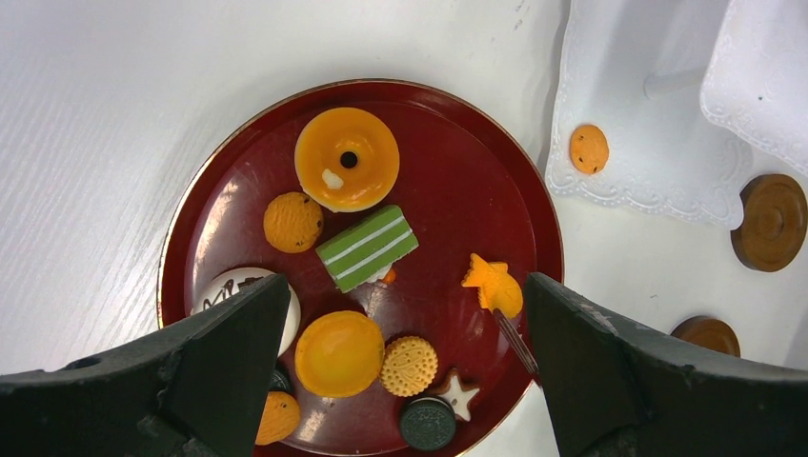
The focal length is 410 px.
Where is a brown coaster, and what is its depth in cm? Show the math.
Position in the image: (770, 233)
Endpoints: (759, 269), (783, 175)
Size in the image = sqrt((783 - 759)^2 + (269 - 175)^2) = 97 px
Actual size ≈ 10.7 cm
Distance from the camera = focal length * actual size / size in the image = 410 * 10.7 / 97 = 45.2 cm
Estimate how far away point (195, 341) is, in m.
0.085
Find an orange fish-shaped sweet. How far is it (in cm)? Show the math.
Position in the image: (486, 276)
Endpoints: (487, 309), (502, 263)
Size in the image = sqrt((502 - 487)^2 + (309 - 263)^2) = 48 px
Actual size ≈ 4.0 cm
Distance from the camera = focal length * actual size / size in the image = 410 * 4.0 / 48 = 34.2 cm
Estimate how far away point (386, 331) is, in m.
0.325
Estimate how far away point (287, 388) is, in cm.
29.2
